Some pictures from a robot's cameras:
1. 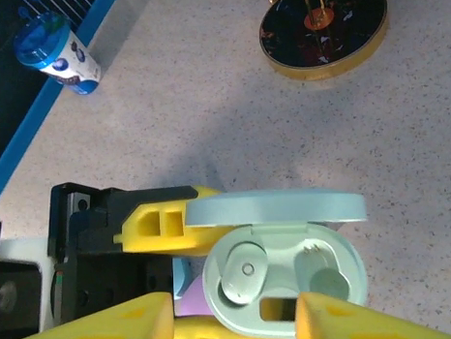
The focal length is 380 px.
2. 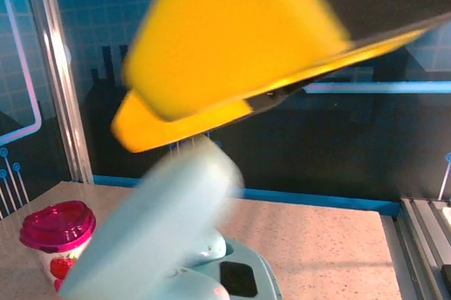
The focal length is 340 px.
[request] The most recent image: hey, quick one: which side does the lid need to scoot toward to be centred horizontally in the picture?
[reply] right
